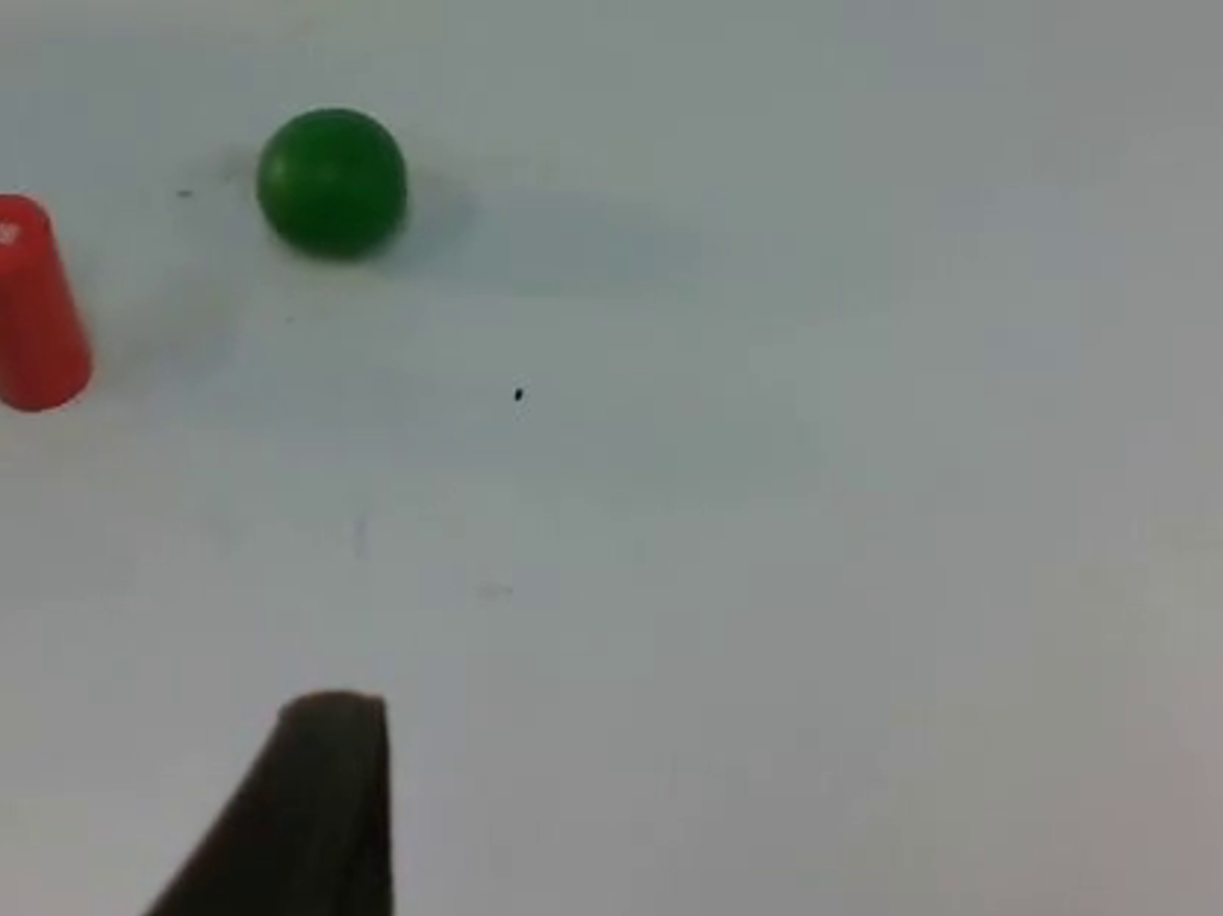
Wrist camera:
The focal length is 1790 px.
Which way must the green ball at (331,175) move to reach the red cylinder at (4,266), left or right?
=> left
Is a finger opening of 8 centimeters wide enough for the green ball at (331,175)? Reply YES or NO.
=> YES
